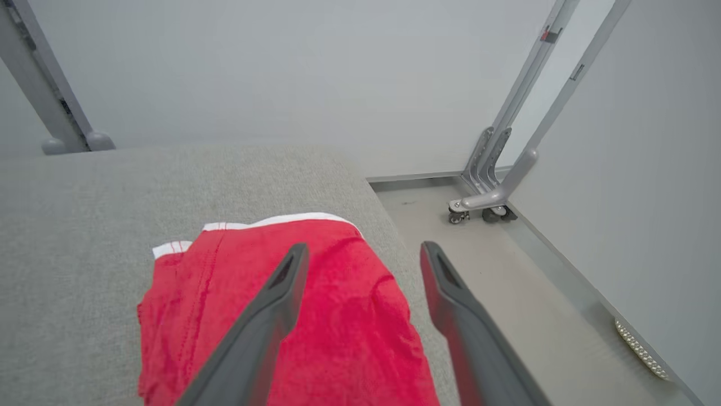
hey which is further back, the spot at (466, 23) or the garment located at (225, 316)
The spot at (466, 23).
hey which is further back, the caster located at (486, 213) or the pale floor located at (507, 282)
The caster.
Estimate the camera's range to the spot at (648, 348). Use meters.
0.577 meters.
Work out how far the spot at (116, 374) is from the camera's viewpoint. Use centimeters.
14.9 centimeters.
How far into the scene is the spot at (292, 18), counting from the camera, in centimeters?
48.1 centimeters.
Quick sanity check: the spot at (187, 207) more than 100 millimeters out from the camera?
Yes.
